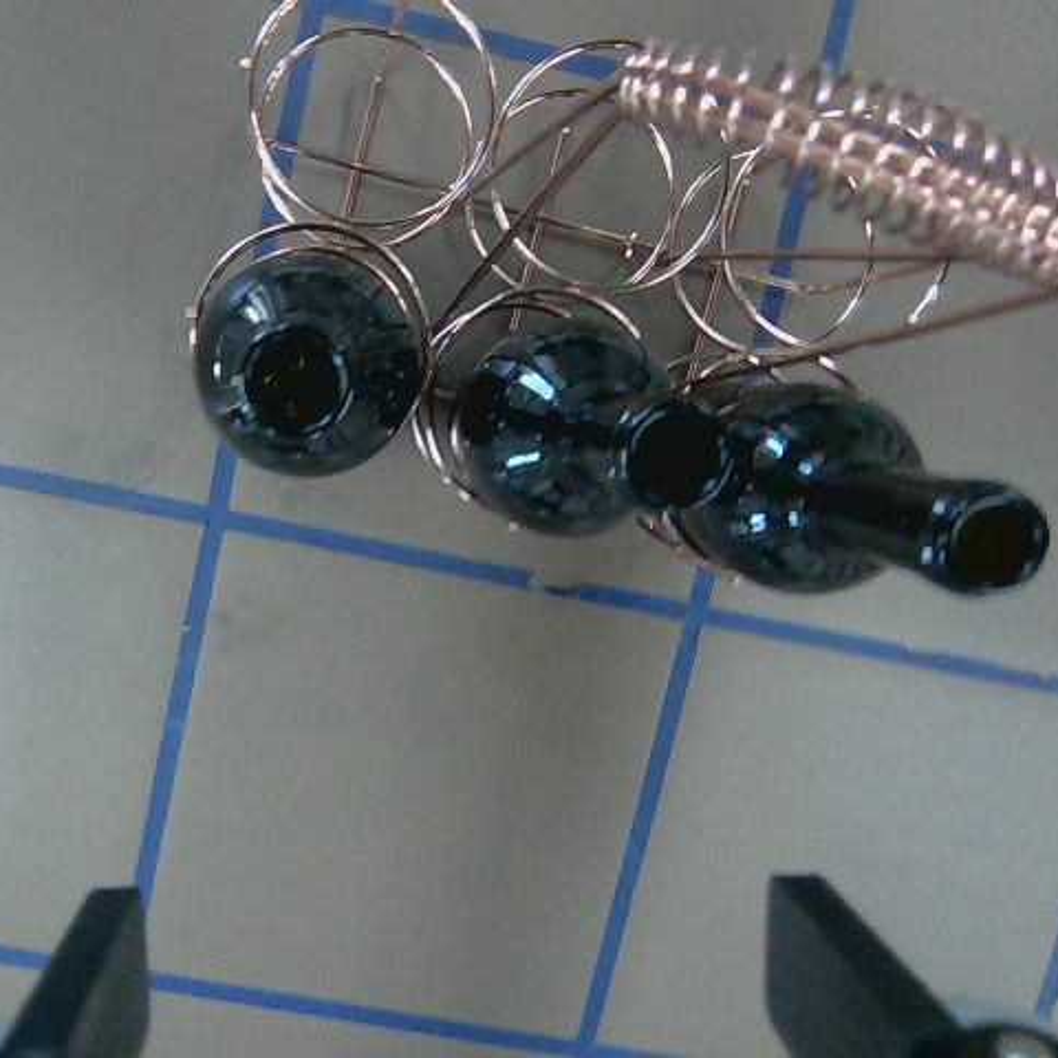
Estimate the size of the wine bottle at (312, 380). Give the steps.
Real size ≈ 6.9 cm
Opposite edges: (268, 259), (344, 468)
Size in the image = √((344 − 268)² + (468 − 259)²) = 222 px
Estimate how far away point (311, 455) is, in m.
0.317
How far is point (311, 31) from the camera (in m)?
0.454
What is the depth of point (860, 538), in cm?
28.2
